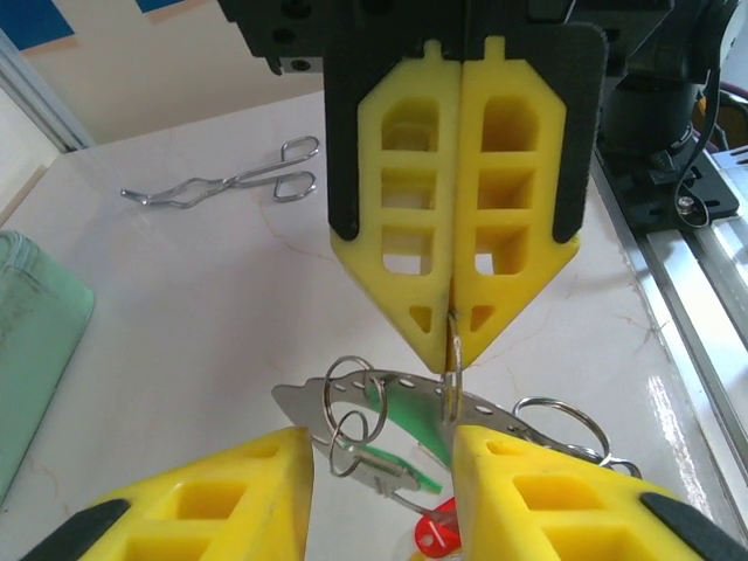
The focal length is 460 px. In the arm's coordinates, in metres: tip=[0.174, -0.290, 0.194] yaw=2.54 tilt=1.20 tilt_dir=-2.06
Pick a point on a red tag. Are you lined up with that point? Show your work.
Red tag: at (435, 540)
Spot straight below the gripper: below the picture
Error right in the picture ≈ -0.021 m
Error up in the picture ≈ 0.021 m
Picture right, in the arm's axes = (cos(yaw), sin(yaw)) = (cos(2.54), sin(2.54)) = (-0.824, 0.566)
Picture up, in the arm's axes = (-sin(yaw), cos(yaw)) = (-0.566, -0.824)
Move = error right * picture right + error up * picture up = -0.021 * (-0.824, 0.566) + 0.021 * (-0.566, -0.824) = (0.005, -0.029) m
New position = tip + move = (0.174, -0.290) + (0.005, -0.029) = (0.179, -0.319) m
Length of the move = sqrt(0.005^2 + (-0.029)^2) = 0.029 m
Lined up (within 0.02 m)? 0.029 >= 0.02, so no
